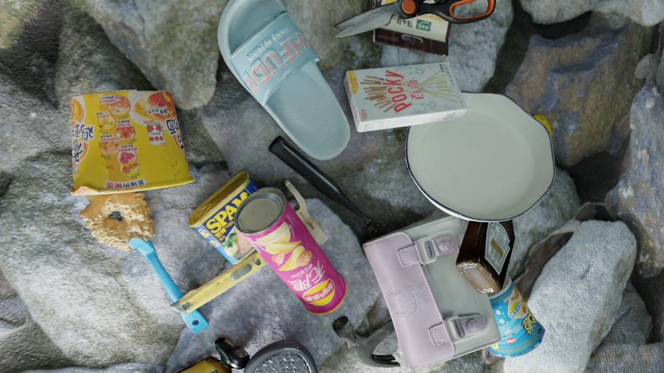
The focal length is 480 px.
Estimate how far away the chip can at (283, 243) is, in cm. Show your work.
Edges: (246, 198), (340, 304)
Physical span parallel to the image plane ~ 18.9 cm
Apparent span = sqrt((340 - 246)**2 + (304 - 198)**2) = 142 px
Depth = focal length * physical span / apparent span = 480 * 18.9 / 142 = 63.9 cm
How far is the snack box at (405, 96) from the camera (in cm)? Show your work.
Edges: (348, 102), (459, 88)
Physical span parallel to the image plane ~ 15.4 cm
Apparent span = sqrt((459 - 348)**2 + (102 - 88)**2) = 112 px
Depth = focal length * physical span / apparent span = 480 * 15.4 / 112 = 66.0 cm
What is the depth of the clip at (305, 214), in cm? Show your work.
Edges: (284, 180), (323, 243)
Physical span parallel to the image plane ~ 10.5 cm
Apparent span = sqrt((323 - 284)**2 + (243 - 180)**2) = 74 px
Depth = focal length * physical span / apparent span = 480 * 10.5 / 74 = 68.1 cm
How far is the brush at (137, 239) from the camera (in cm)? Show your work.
Edges: (122, 192), (192, 332)
Physical span parallel to the image plane ~ 21.0 cm
Apparent span = sqrt((192 - 122)**2 + (332 - 192)**2) = 157 px
Depth = focal length * physical span / apparent span = 480 * 21.0 / 157 = 64.2 cm
